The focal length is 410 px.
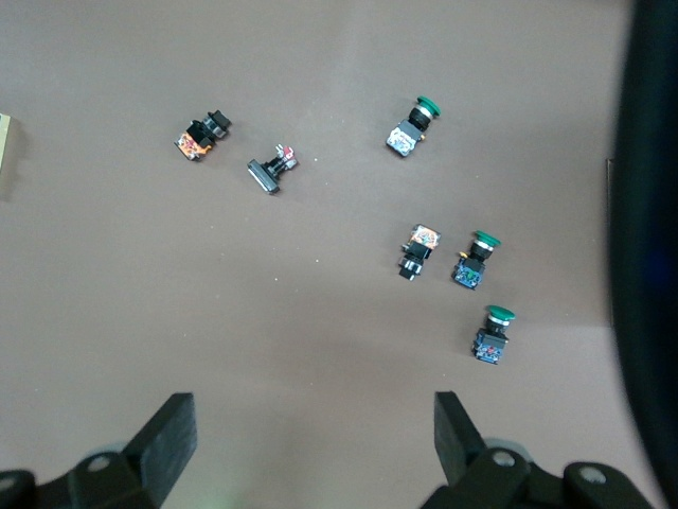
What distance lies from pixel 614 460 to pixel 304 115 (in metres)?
0.70

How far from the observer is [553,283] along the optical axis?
59.6 cm

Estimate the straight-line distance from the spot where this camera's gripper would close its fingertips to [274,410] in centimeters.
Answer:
51.6

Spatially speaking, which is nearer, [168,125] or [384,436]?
[168,125]

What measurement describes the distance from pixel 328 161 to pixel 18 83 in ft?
1.52

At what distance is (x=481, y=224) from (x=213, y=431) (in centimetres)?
52.1

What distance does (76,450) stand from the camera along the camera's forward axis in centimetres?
66.0

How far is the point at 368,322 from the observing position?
2.017ft

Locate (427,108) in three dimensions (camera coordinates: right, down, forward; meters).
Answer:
(0.116, -0.199, 0.552)

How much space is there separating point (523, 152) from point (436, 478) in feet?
1.69

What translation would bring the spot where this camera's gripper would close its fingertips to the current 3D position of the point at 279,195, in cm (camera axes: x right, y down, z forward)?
(-8.0, -14.8, 43.2)

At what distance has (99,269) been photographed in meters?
0.62

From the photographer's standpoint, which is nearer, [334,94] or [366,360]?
[334,94]

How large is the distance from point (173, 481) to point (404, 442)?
1.874 feet

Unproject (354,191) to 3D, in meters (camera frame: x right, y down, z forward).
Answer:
(0.018, -0.093, 0.591)

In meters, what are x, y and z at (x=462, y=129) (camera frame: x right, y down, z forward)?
(0.170, -0.177, 0.574)

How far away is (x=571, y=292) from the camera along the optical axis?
59.7 cm

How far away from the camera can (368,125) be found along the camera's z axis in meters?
0.58

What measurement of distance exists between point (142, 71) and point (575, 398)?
800 mm

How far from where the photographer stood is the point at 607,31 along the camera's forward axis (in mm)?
551

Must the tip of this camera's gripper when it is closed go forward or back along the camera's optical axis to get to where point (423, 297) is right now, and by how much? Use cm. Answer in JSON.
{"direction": "forward", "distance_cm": 44.3}

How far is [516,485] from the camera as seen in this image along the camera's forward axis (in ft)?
0.31

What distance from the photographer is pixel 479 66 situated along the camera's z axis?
0.56 metres

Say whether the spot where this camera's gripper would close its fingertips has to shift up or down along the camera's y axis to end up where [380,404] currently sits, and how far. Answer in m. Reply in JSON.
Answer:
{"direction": "down", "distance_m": 0.169}

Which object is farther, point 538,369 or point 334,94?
point 538,369
